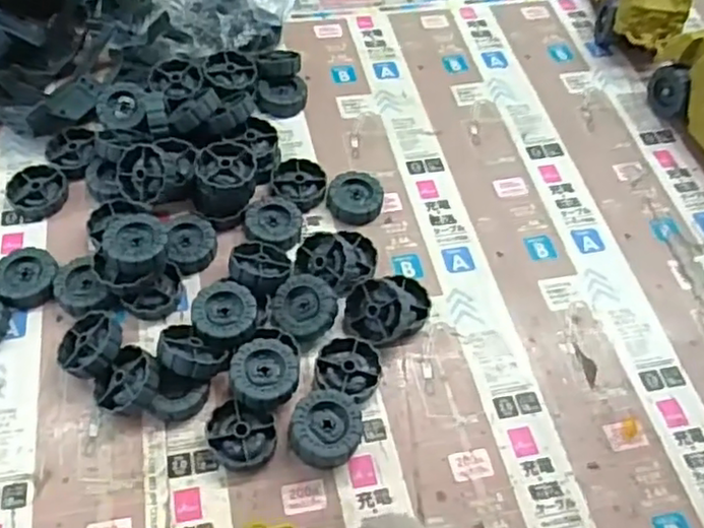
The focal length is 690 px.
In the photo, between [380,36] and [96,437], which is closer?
[96,437]

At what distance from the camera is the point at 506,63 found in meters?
0.58

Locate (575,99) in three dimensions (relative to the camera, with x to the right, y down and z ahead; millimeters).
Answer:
(180, -134, 566)

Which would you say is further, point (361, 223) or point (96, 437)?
point (361, 223)

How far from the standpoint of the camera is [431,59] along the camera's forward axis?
0.58m

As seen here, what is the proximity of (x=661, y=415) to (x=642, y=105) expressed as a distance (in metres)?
0.27

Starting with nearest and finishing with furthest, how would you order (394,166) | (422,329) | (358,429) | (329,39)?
(358,429) < (422,329) < (394,166) < (329,39)

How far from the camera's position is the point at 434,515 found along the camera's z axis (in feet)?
1.21

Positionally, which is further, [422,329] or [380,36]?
[380,36]

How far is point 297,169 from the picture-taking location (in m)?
0.48

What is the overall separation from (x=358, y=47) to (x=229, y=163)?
0.19 meters

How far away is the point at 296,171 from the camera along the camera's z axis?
0.48m

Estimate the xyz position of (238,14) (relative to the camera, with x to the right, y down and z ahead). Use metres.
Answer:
(-0.089, -0.196, 0.535)

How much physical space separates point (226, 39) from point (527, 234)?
10.62 inches

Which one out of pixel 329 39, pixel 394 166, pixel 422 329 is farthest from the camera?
pixel 329 39

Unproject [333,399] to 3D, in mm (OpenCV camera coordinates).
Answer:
(-10, 74, 375)

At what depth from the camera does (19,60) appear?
0.51m

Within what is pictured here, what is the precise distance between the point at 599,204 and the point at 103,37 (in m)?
0.39

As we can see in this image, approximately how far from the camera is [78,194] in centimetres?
46.0

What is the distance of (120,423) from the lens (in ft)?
1.25

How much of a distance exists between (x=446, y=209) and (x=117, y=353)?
24.3 cm

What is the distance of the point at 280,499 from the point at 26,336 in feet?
0.60

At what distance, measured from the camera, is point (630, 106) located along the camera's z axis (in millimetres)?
562
